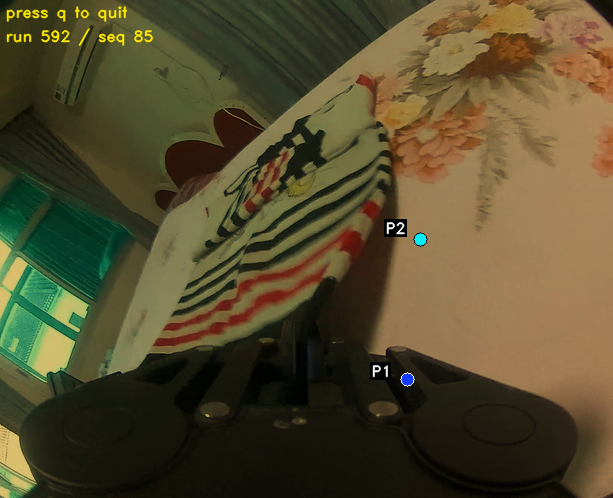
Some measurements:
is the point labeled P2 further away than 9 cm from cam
yes

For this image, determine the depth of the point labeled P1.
6.9 cm

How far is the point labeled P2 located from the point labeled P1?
13.1 cm

